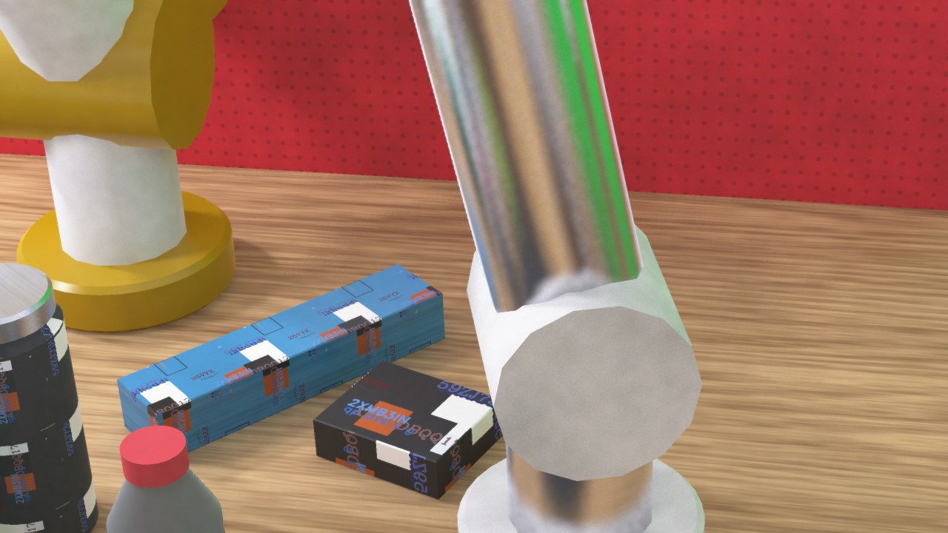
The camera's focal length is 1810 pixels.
Point (95, 326) to the box @ (408, 428), how far, in inches? A rough figure will do.

~10 in

From where the camera sits, does point (75, 144) lie nearer than point (357, 161)? (yes/no)

Yes

How much distance separates the camera from the box @ (408, 428), in inches? A rough figure will do.

~40 in

Where along the depth axis is point (120, 440), counting from the camera, in inches? A rough figure will do.

~42 in

How far back from the lens is point (376, 383), in inches? A rough figure will do.

~42 in

